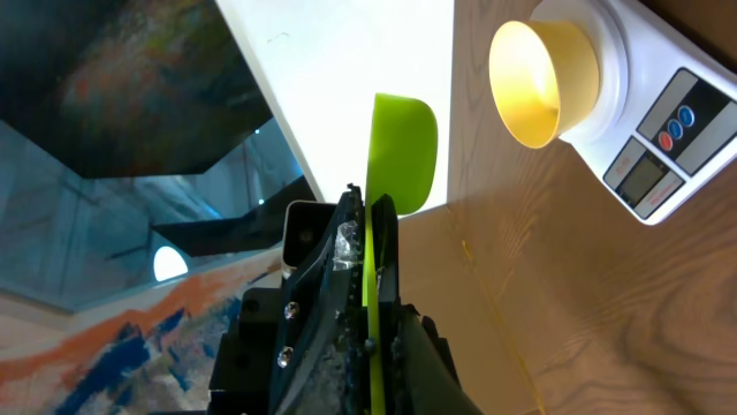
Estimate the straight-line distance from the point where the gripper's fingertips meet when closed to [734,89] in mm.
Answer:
292

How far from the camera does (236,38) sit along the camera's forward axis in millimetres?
599

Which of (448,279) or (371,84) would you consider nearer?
(371,84)

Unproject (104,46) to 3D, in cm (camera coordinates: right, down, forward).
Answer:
(-58.3, -35.4, 82.7)

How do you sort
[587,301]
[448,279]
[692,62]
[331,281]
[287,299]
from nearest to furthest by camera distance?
[331,281] → [287,299] → [692,62] → [587,301] → [448,279]

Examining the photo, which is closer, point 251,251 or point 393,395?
point 393,395

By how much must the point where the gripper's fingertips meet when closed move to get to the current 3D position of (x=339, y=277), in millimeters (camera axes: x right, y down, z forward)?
(-7, -14, 15)

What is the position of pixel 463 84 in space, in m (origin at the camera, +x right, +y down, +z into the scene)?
(0.190, -0.231, 0.717)

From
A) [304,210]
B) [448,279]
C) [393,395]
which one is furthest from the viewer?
[448,279]

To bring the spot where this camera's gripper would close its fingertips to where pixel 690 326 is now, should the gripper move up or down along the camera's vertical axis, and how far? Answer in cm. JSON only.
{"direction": "down", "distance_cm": 8.1}

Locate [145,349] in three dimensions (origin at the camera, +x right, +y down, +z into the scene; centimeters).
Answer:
(-64.6, 42.6, 109.2)

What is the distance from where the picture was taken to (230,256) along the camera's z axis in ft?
3.972

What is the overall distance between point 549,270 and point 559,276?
0.025 metres

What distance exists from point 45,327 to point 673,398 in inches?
60.40

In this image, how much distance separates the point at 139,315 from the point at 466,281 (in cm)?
100.2

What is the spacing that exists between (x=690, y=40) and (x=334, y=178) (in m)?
0.756

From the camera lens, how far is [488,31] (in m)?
0.552

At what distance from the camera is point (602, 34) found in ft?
0.965

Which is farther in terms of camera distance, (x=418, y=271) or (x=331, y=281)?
(x=418, y=271)

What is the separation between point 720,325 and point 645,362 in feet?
0.480

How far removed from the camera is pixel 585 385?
2.035 ft

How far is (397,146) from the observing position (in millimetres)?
132

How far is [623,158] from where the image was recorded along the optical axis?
1.106 ft

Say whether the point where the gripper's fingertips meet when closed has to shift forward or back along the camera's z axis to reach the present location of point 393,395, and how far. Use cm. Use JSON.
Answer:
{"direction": "back", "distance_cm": 3.2}

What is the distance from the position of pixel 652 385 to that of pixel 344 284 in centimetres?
51.9

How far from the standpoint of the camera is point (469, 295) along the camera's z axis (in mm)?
1056

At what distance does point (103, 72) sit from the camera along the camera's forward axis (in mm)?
876
